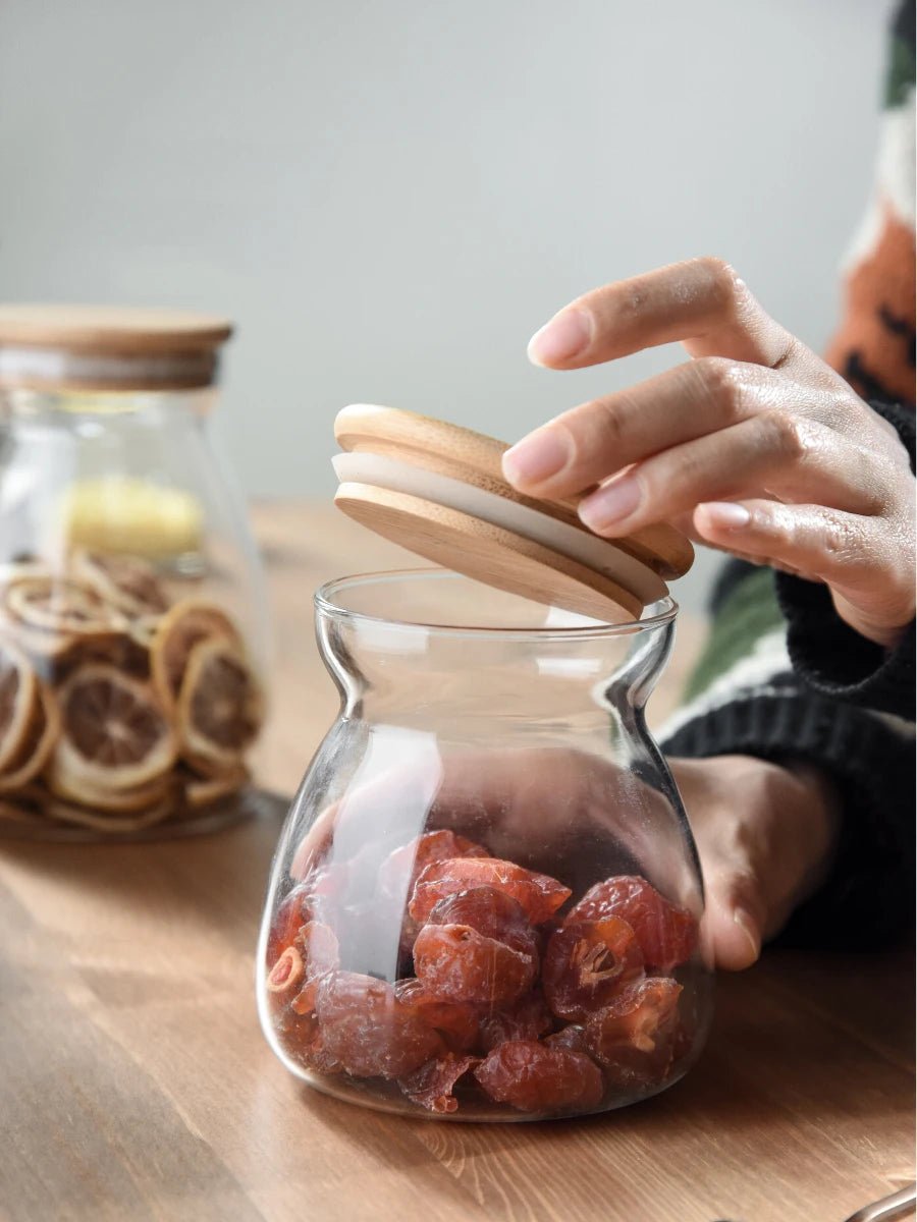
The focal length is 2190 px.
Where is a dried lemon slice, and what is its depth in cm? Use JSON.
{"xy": [218, 707], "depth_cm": 73.5}
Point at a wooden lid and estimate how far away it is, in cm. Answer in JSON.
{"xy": [491, 517], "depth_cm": 49.2}
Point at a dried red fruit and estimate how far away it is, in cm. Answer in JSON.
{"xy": [488, 875], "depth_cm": 50.4}
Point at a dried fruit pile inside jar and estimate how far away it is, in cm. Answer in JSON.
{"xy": [478, 985], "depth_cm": 49.3}
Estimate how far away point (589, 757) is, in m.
0.536
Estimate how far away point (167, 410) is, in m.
0.771
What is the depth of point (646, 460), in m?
0.515
